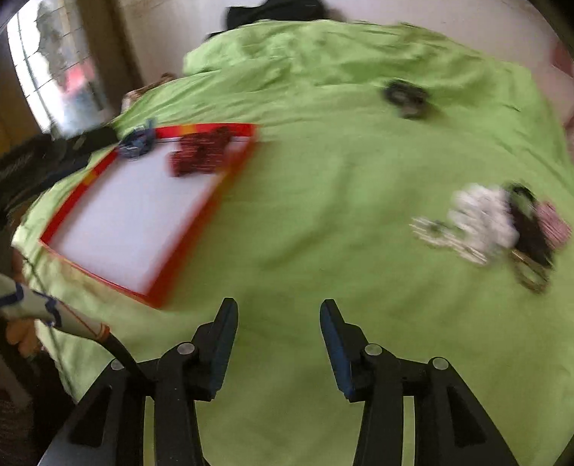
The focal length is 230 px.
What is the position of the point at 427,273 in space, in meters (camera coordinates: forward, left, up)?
(0.171, -0.120, -0.033)

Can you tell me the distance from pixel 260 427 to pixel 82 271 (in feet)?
0.761

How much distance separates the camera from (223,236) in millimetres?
209

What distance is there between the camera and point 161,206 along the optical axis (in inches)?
9.29

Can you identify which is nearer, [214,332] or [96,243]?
[214,332]

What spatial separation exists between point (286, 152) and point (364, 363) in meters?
0.267

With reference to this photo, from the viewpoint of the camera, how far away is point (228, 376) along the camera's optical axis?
130mm

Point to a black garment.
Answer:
(278, 5)

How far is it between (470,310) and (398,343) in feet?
0.254

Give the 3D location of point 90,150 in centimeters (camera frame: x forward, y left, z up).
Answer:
(10.0, 12.2, 5.4)

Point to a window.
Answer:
[51, 73]

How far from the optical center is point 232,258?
0.633 ft

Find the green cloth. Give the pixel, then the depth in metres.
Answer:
(339, 171), 0.253 metres

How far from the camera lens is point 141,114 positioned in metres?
0.463

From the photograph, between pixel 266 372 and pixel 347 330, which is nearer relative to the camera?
pixel 347 330

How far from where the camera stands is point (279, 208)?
8.89 inches

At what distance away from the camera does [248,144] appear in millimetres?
269

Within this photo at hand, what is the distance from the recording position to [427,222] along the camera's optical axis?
8.02 inches

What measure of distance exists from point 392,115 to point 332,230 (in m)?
0.299

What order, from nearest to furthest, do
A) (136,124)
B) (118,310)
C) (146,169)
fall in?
(118,310), (146,169), (136,124)
